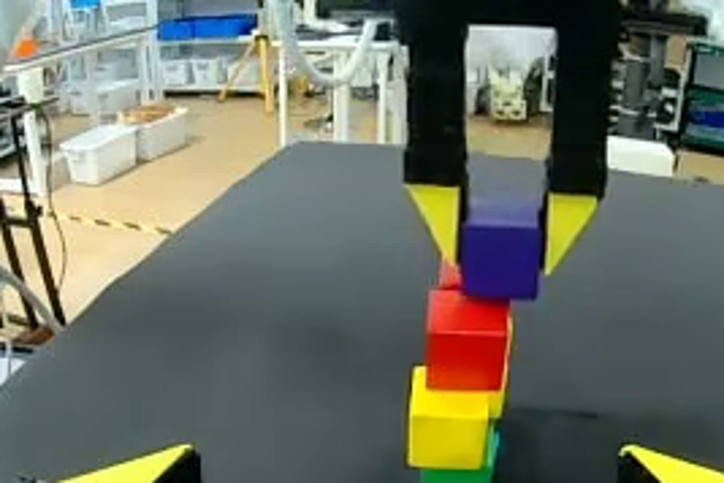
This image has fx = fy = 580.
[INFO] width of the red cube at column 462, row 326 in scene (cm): 3.1
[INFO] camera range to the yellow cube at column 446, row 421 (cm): 21.1
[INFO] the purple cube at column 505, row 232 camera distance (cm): 20.8
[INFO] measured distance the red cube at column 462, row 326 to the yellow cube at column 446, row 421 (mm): 37
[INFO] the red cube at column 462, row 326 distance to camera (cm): 21.3
